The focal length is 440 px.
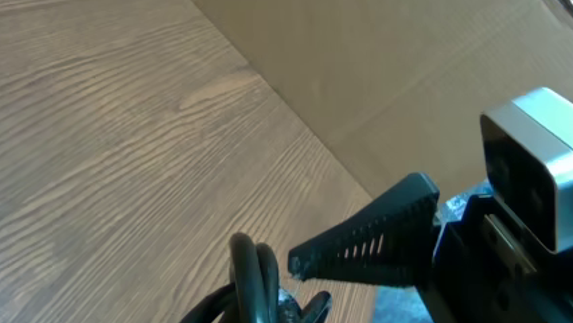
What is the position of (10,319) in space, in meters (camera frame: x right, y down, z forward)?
(-0.222, 0.127, 0.337)

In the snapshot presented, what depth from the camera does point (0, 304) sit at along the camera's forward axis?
13.34 inches

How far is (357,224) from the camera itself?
21.2 cm

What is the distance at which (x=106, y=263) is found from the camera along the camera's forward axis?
1.377ft

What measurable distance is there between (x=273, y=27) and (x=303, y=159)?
0.243 metres

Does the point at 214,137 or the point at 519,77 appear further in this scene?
the point at 519,77

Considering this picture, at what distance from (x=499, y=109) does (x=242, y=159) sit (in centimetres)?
52.1

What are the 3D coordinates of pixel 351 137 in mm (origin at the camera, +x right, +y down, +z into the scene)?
(121, -44, 826)

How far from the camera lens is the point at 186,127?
1.998ft

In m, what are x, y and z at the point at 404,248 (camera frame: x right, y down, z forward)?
(0.060, 0.044, 0.225)

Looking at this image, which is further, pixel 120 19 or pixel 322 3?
pixel 322 3

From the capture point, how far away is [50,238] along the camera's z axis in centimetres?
39.5

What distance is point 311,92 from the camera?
81.6cm

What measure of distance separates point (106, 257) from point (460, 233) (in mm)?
340

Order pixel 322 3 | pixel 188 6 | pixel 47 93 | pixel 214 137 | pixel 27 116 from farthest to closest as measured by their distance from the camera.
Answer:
pixel 188 6, pixel 322 3, pixel 214 137, pixel 47 93, pixel 27 116

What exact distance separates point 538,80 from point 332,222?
384 mm

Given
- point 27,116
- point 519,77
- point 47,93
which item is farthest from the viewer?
point 519,77

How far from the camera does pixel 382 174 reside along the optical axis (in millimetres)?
837

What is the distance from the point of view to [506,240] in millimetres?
188

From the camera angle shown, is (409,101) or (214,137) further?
(409,101)

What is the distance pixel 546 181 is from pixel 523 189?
19 millimetres

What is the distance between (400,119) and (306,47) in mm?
209

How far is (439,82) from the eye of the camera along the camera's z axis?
730mm
